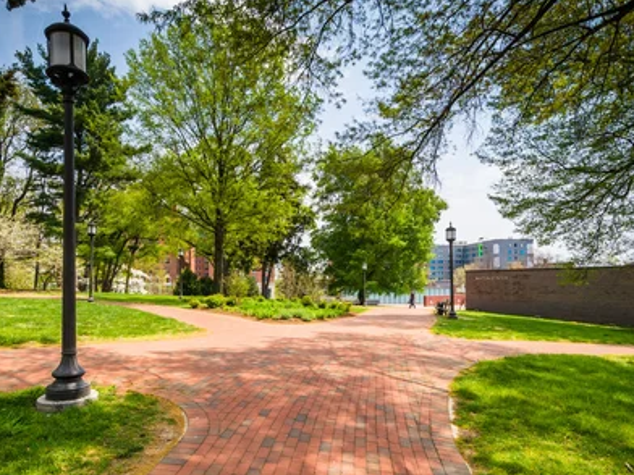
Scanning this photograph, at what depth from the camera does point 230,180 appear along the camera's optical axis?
17726mm

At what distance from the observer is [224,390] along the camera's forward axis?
4.83m

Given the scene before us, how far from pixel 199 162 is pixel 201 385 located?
565 inches

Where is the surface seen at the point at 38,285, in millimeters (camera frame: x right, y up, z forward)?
(-23889, -4050, 30133)

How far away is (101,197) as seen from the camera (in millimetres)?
22267

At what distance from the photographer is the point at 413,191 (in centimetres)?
637

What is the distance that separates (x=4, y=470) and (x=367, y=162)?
5.37m

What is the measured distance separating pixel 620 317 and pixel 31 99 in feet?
122

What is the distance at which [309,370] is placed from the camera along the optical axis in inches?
245

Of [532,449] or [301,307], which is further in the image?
[301,307]

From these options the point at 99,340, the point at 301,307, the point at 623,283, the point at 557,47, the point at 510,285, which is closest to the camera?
the point at 557,47

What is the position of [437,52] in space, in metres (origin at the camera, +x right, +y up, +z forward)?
(1.61, 2.54, 5.63)

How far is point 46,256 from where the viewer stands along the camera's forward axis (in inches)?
988

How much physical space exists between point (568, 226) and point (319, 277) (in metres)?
24.4

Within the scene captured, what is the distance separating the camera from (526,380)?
6294mm

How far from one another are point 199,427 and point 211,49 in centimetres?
490

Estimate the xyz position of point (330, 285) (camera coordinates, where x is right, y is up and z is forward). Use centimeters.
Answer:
(106, -449, 3573)

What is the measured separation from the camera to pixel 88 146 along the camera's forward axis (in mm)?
25195

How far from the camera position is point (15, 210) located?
25.8m

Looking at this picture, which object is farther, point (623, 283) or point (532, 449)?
point (623, 283)

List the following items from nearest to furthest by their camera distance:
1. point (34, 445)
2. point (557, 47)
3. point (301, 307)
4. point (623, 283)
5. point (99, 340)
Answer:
point (34, 445) < point (557, 47) < point (99, 340) < point (301, 307) < point (623, 283)

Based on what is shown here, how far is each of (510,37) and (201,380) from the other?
6233 millimetres

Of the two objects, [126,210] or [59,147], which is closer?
[126,210]
